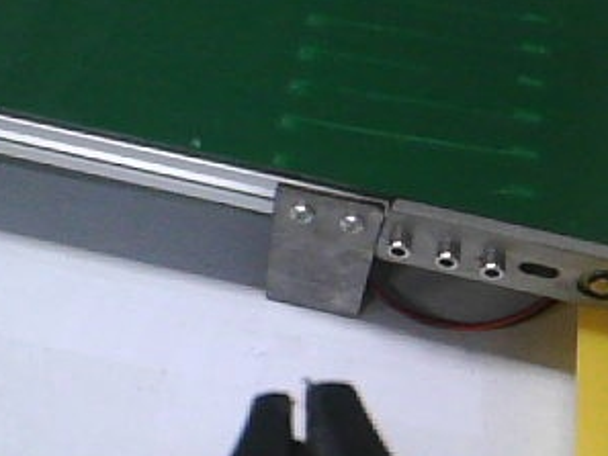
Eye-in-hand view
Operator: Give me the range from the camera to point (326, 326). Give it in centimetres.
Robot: About 35.7 cm.
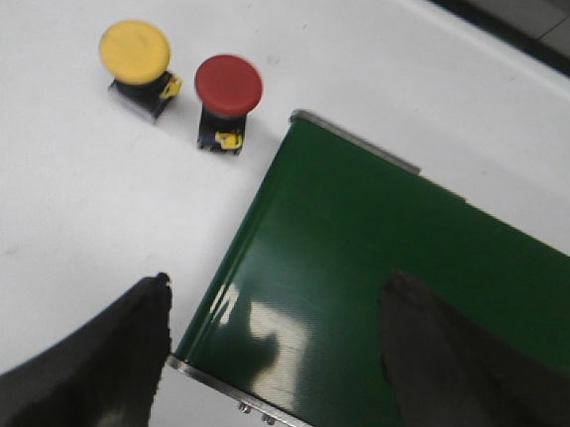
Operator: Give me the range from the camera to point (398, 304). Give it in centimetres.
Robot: About 10.7 cm.
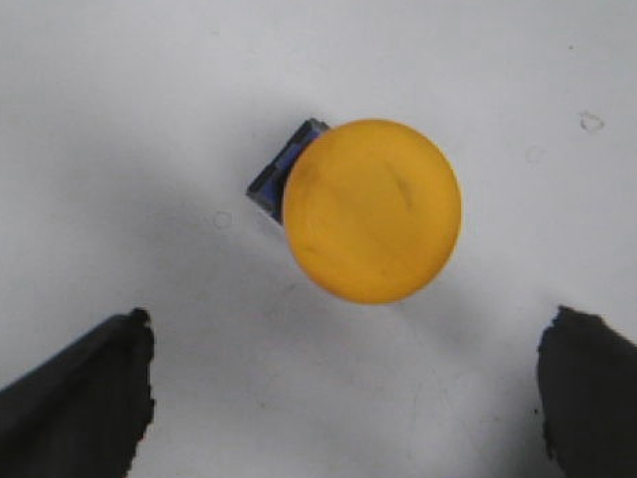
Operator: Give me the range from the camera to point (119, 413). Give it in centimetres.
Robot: About 10.0 cm.
